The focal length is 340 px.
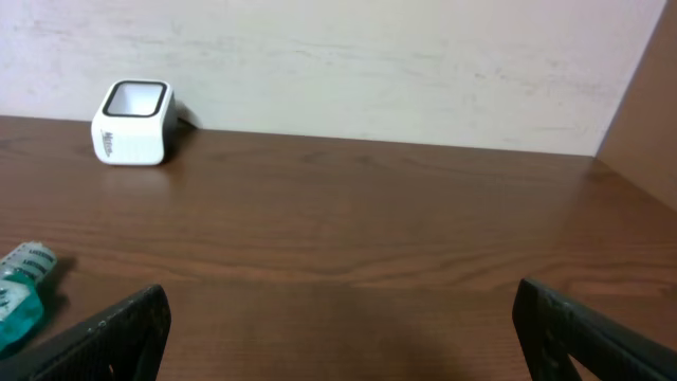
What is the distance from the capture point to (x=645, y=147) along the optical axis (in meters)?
0.581

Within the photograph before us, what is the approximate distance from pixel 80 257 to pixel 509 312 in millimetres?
413

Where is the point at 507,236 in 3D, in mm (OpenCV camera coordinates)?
(214, 59, 425)

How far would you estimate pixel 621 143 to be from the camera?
627mm

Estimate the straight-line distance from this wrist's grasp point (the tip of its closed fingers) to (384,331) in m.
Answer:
0.217

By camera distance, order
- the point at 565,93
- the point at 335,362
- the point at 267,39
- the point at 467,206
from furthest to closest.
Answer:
the point at 565,93
the point at 267,39
the point at 467,206
the point at 335,362

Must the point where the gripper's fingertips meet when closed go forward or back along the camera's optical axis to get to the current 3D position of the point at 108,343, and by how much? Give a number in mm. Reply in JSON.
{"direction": "back", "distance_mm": 25}

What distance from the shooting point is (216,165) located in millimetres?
512

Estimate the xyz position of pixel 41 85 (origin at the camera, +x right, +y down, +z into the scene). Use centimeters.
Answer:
(-48.1, -17.0, 55.7)

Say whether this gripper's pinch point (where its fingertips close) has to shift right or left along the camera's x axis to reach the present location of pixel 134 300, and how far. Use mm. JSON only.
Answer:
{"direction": "left", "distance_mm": 49}

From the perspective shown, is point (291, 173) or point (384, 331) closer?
point (384, 331)

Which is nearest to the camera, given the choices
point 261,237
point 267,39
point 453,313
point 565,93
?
point 453,313

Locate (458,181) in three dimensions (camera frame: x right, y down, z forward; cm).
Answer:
(19.4, -1.2, 53.9)

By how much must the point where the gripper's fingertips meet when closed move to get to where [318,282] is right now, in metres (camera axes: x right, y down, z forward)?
(-0.016, 0.055, 0.237)

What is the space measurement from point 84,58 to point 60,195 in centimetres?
25.9

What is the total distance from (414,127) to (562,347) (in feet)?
1.916

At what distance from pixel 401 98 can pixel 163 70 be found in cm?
40.2

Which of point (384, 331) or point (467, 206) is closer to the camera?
point (384, 331)

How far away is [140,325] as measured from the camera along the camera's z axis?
8.0cm

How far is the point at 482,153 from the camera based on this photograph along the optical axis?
0.640 metres

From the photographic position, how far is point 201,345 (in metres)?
0.263

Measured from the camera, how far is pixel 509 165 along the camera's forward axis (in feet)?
1.999

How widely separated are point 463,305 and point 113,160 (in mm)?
476

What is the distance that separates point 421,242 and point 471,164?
0.260m

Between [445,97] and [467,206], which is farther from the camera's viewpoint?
[445,97]

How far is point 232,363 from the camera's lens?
0.252 metres

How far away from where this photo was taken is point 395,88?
0.595 m
